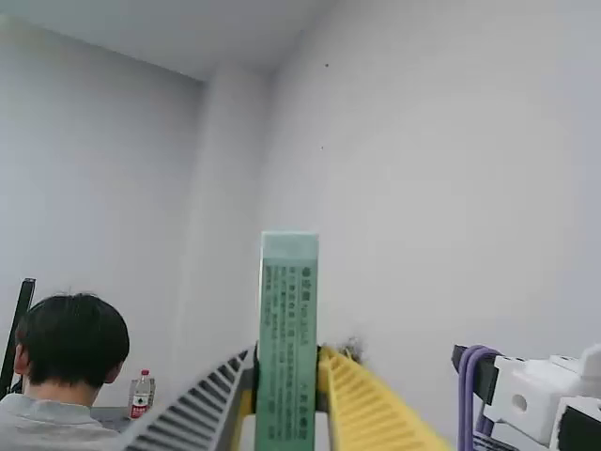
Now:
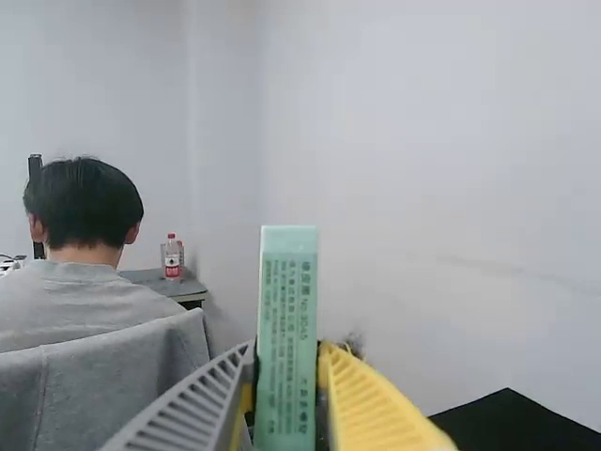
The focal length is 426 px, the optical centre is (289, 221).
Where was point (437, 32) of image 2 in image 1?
[401, 220]
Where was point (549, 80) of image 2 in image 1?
[495, 272]
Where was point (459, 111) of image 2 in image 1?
[421, 289]
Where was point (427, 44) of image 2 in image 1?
[394, 229]
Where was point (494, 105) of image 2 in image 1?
[450, 288]
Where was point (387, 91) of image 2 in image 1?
[359, 262]
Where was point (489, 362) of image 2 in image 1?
out of view
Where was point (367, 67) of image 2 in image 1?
[342, 239]
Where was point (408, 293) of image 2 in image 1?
out of view
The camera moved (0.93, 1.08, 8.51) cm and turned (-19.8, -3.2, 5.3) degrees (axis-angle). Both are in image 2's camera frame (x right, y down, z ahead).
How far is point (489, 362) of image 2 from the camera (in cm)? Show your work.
Match in image 1: out of view, so can't triangulate
Estimated depth ≈ 89.3 cm
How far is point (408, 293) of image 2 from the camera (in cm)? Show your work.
Match in image 1: out of view, so can't triangulate
Estimated depth ≈ 111.9 cm
